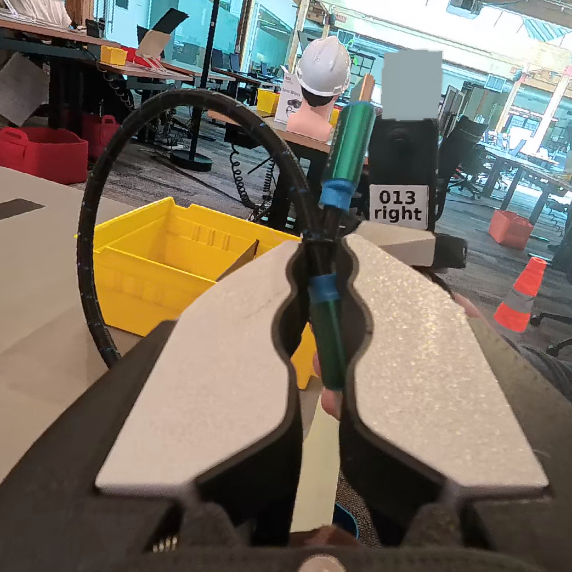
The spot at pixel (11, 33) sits 2263mm from the camera.
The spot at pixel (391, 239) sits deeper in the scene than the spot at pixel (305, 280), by 50mm.
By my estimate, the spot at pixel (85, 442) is 72mm from the camera.
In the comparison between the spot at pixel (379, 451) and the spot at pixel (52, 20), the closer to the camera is the spot at pixel (379, 451).
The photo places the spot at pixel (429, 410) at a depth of 72mm.
